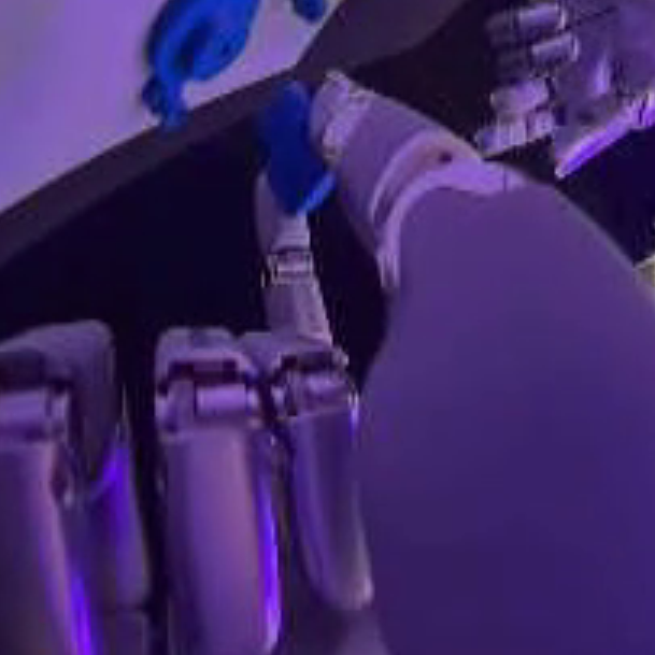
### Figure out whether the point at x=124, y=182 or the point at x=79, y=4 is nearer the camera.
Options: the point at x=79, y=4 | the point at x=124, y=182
the point at x=79, y=4

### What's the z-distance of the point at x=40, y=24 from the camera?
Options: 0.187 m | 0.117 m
0.117 m

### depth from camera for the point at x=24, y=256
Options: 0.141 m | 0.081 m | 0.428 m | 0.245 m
0.245 m

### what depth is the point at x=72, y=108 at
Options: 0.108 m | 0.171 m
0.171 m

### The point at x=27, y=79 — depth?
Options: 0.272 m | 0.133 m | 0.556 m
0.133 m

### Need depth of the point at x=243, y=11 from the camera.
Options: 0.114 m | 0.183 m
0.183 m

